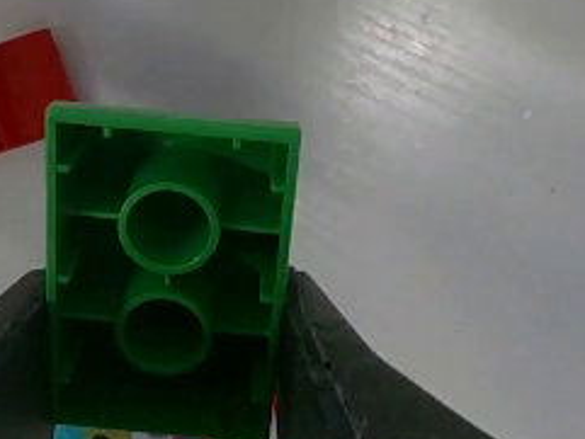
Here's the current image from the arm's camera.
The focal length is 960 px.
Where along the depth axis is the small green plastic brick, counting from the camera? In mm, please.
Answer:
132 millimetres from the camera.
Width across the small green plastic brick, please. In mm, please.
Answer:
About 32 millimetres, judging by the image.
